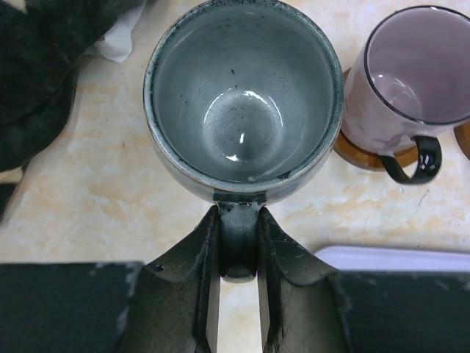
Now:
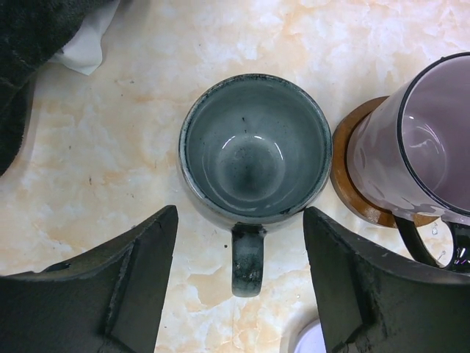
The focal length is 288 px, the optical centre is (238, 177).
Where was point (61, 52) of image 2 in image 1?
[102, 39]
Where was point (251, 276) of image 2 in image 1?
moved
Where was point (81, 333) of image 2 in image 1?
on the gripper
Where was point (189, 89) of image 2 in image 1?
hidden
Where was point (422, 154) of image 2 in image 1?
[400, 106]
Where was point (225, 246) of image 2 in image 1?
hidden
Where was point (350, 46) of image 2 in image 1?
[334, 27]
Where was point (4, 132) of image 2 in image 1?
[58, 104]
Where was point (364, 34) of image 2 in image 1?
[345, 17]
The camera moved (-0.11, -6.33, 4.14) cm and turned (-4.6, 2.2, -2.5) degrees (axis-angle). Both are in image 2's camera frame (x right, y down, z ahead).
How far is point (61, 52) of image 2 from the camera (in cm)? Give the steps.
Match in image 1: (102, 39)
Lens distortion: small
Without the rotation = (102, 39) rotated by (4.6, -2.2, 2.5) degrees = (89, 0)
Shift in y = 0 - 52 = -52 px
Pixels from centre = 0 - 177 = -177 px
Depth = (focal length * move down - pixels from centre * move ahead) / shift = (288 * (-6.33) - (-177) * 4.14) / (-52) = (-1823.04 - (-732.78)) / (-52) = -1090.26 / (-52) = 21.0 cm
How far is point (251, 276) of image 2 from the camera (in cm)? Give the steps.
Match in image 1: it moved, so can't triangulate
Estimated depth ~ 15.1 cm
